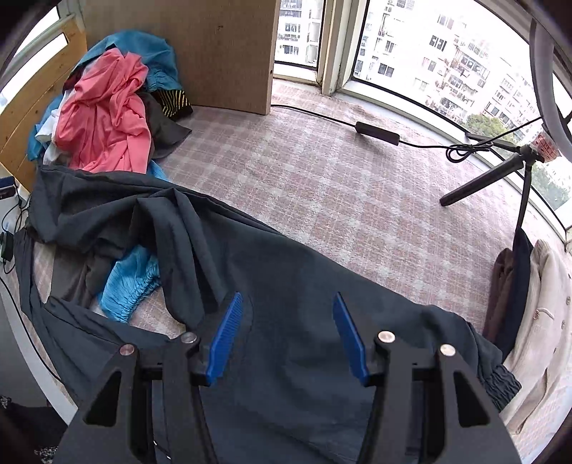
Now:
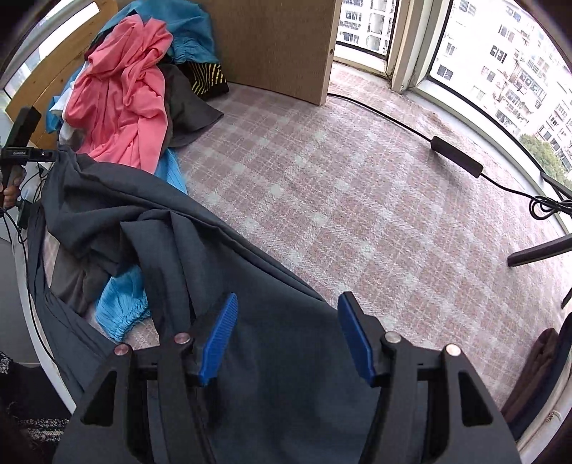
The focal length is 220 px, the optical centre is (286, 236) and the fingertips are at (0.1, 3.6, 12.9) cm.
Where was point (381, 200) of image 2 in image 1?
[320, 172]
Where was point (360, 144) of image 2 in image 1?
[299, 138]
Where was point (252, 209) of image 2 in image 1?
[225, 193]
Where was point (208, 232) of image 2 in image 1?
[200, 206]
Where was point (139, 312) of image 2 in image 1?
[143, 287]
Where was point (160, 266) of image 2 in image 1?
[171, 228]
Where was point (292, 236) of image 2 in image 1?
[258, 206]
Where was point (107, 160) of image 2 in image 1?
[103, 170]
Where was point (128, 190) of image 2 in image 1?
[134, 182]
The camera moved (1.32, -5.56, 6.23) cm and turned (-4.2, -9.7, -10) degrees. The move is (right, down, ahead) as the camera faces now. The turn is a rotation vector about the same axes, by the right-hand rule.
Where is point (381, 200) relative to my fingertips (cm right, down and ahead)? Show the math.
In image 1: (320, 172)
Lens distortion: small
With the camera's turn undone = (320, 172) rotated by (4.2, 9.7, 10) degrees = (374, 161)
Shift in y = 161 - 200 = -39 px
Pixels from centre = 161 - 236 = -75 px
Depth = (focal length * move down - pixels from centre * move ahead) / shift = (220 * (-5.56) - (-75) * 6.23) / (-39) = (-1223.2 - (-467.25)) / (-39) = -755.95 / (-39) = 19.4 cm
Right of the camera ≈ 9.0 cm
Down from the camera ≈ -3.5 cm
From the fingertips = (right, down, depth) - fingertips = (9.0, -3.5, 19.4) - (0.1, 3.6, 12.9) = (8.9, -7.1, 6.5) cm
Between the fingers? no
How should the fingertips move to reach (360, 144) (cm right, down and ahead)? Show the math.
In image 1: (299, 138)
Lens distortion: large, but it has little effect on this depth
With the camera's turn undone = (299, 138) rotated by (4.2, 9.7, 10) degrees = (358, 122)
Shift in y = 122 - 144 = -22 px
Pixels from centre = 122 - 236 = -114 px
Depth = (focal length * move down - pixels from centre * move ahead) / shift = (220 * (-5.56) - (-114) * 6.23) / (-22) = (-1223.2 - (-710.22)) / (-22) = -512.98 / (-22) = 23.3 cm
Right of the camera ≈ 8.6 cm
Down from the camera ≈ -10.8 cm
From the fingertips = (right, down, depth) - fingertips = (8.6, -10.8, 23.3) - (0.1, 3.6, 12.9) = (8.5, -14.4, 10.4) cm
Between the fingers? no
